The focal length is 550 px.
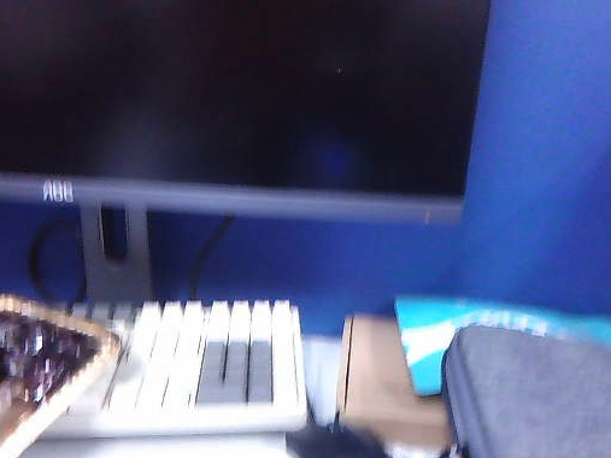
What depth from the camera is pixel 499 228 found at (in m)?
0.549

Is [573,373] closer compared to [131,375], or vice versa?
[573,373]

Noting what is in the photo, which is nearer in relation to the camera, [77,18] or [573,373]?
[573,373]

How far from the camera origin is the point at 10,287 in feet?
2.030

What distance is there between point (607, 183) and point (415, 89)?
25.3 centimetres

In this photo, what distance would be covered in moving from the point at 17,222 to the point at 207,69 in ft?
1.068

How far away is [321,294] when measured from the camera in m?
0.581

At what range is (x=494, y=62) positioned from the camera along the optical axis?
0.500 metres

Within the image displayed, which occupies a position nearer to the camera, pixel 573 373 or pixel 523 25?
pixel 573 373

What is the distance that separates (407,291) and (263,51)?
0.297 metres

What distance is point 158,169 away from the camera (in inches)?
16.84

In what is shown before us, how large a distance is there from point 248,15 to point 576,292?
41.9cm

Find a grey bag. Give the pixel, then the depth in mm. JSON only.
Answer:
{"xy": [562, 432], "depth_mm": 294}

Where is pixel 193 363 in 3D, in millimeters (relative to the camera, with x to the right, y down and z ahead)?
(-95, 113, 458)

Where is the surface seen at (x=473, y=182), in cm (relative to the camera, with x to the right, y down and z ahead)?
(16.3, -4.5, 53.6)

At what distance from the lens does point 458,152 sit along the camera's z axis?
40.8 cm

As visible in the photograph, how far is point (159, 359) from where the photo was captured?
460 millimetres

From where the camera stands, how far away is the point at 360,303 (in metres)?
0.583
